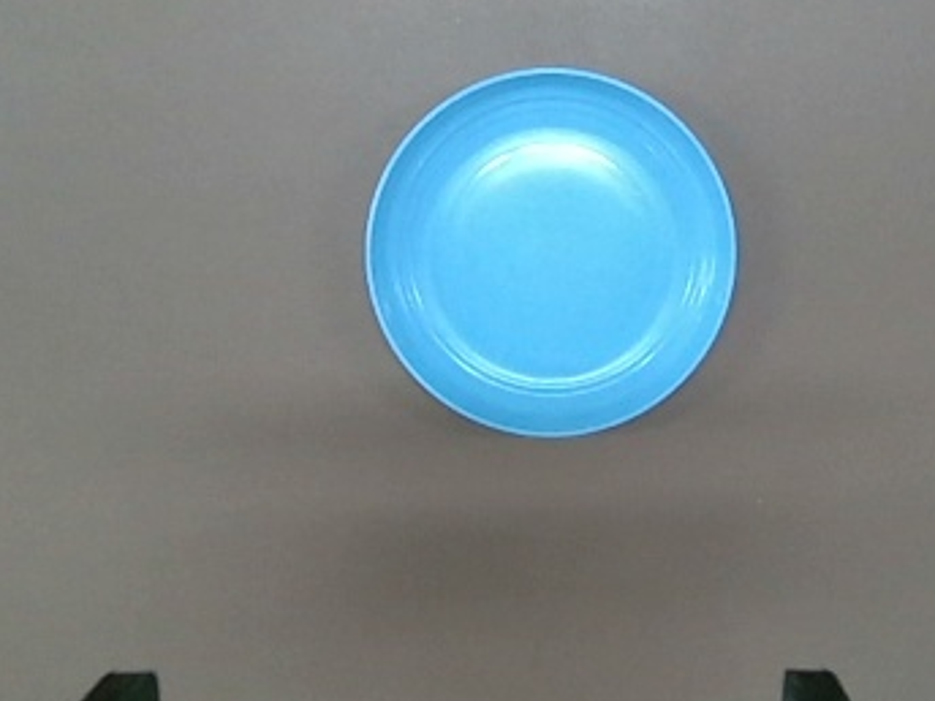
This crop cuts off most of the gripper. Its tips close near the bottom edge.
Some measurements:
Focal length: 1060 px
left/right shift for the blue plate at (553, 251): Right 16 mm
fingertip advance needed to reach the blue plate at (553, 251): 422 mm
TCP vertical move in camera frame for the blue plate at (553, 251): Up
